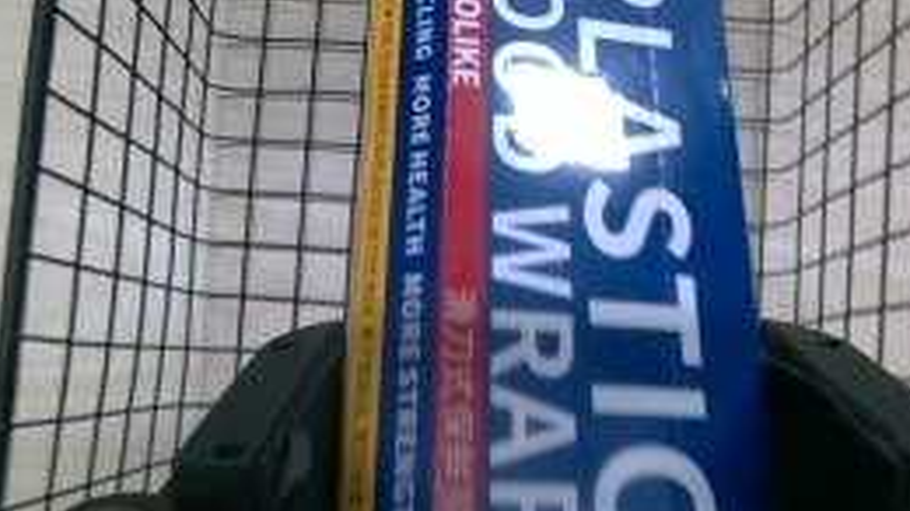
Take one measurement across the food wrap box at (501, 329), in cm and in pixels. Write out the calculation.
Actual size ~ 4.3 cm
Edge pixels: (351, 329), (754, 329)
Size in the image = 754 - 351 = 403 px
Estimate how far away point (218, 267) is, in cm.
18.5
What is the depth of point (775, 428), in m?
0.08
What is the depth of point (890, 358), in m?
0.19
